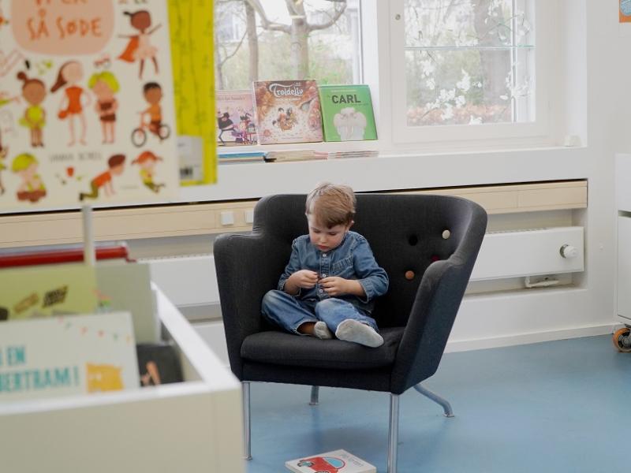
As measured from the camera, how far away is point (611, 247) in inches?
154

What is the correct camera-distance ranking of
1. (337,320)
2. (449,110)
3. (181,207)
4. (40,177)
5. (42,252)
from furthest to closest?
1. (449,110)
2. (181,207)
3. (337,320)
4. (42,252)
5. (40,177)

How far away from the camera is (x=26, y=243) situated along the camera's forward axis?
10.5 feet

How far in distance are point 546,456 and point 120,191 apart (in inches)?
74.3

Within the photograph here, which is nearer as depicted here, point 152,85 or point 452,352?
point 152,85

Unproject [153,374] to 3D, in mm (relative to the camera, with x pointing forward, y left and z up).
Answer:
(1146, 222, -188)

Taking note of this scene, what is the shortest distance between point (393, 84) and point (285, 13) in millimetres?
584

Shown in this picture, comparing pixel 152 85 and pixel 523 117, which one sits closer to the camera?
pixel 152 85

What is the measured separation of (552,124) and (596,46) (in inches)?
16.5

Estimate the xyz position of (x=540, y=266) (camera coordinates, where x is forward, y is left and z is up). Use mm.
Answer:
(3803, -1022, -138)

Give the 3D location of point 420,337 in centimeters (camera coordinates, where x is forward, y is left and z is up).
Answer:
(233, -29, -28)

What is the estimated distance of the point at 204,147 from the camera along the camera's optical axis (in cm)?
111

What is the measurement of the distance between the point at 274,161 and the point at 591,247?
1.55 m

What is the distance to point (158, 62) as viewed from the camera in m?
1.05

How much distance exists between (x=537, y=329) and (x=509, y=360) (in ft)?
1.29

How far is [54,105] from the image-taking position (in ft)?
3.37

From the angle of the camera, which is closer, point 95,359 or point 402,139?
point 95,359

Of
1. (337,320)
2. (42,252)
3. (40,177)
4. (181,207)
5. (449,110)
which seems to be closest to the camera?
(40,177)

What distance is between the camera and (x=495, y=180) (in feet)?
12.1

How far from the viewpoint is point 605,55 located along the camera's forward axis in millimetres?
3799

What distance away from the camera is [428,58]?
12.8ft

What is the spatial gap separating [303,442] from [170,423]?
5.93 ft

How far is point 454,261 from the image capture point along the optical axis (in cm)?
238
